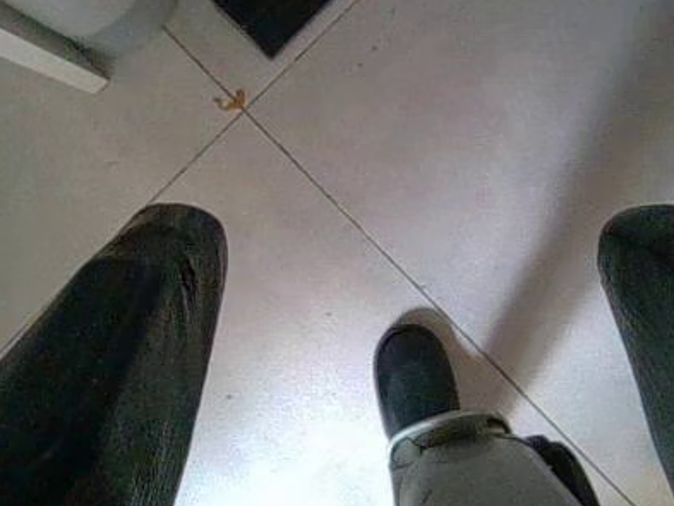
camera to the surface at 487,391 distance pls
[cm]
63.4 cm.
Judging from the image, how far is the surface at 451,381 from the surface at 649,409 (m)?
0.527 m.
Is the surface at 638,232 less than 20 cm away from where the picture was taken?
Yes.
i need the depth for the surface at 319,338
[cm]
63.7 cm.
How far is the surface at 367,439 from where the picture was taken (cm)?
64.2 cm.
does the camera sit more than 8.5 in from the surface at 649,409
No.
